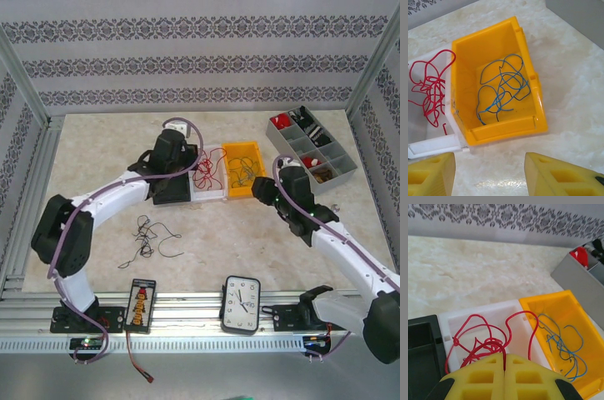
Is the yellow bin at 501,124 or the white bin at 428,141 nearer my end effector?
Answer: the yellow bin
